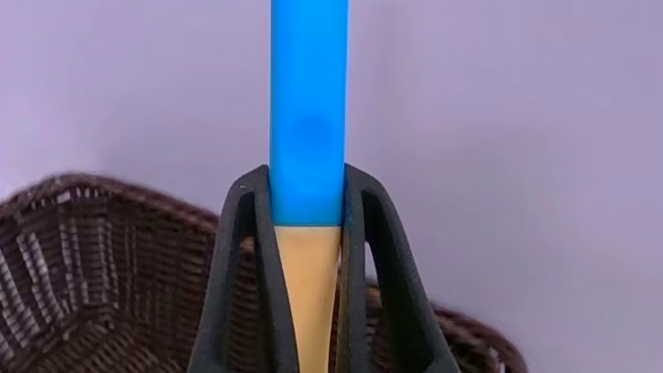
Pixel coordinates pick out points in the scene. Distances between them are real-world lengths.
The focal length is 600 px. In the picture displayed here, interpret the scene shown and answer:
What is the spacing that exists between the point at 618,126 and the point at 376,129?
0.312 feet

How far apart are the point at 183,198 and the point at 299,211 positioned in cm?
25.7

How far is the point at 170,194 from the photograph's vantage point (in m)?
0.374

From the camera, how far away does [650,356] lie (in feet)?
0.837

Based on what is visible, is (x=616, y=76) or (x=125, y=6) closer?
(x=616, y=76)

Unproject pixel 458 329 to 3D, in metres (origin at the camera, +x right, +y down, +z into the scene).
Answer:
(0.056, 0.065, 0.278)

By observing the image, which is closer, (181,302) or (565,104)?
(565,104)

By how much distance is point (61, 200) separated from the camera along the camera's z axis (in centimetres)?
38.2

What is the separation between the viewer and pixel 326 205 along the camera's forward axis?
0.420 feet

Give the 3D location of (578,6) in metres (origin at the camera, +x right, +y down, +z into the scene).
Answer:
(0.083, -0.061, 0.220)

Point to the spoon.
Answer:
(307, 63)

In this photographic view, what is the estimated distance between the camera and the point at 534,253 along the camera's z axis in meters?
0.263

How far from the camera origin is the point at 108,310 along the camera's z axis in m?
0.419

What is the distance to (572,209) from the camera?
24.8 cm

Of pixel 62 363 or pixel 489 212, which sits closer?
pixel 489 212

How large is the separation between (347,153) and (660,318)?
145 millimetres

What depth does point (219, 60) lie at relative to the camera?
12.36 inches
